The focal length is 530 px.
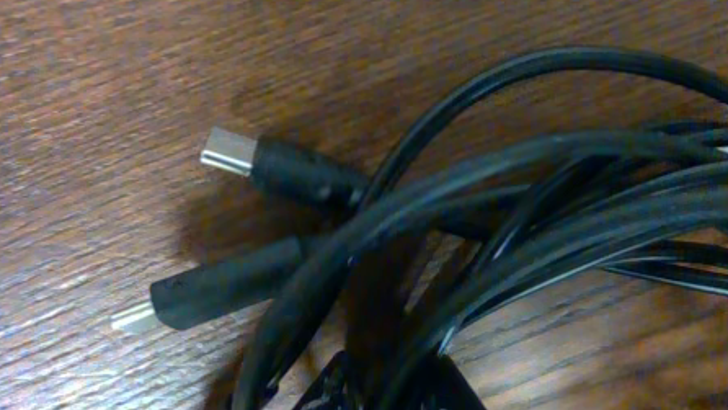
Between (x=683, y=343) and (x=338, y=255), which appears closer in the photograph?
(x=338, y=255)

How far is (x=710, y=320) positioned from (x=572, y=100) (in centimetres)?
5.5

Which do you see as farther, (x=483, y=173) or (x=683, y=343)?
(x=683, y=343)

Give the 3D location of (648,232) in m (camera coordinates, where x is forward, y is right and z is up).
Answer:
(0.077, 0.043, -0.004)

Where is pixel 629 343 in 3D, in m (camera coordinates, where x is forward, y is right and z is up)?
(0.102, 0.053, -0.028)

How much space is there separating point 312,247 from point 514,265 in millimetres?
33

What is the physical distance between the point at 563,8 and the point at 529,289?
0.158 ft

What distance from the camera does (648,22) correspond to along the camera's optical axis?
3.51 inches

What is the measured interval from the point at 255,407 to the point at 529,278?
0.167 feet

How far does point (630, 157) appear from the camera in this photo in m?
0.079

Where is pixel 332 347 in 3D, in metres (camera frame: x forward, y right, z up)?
(0.096, -0.006, -0.025)

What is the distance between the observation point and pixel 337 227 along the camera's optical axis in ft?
0.304

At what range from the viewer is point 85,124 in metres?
0.087

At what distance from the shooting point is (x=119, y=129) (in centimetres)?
8.7

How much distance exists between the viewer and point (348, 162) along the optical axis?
0.298 feet

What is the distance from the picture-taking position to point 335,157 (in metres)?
0.090

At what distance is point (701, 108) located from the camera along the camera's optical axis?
3.65 inches

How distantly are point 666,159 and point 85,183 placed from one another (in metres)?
0.092

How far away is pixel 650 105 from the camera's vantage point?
0.092 meters

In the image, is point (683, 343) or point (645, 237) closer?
point (645, 237)
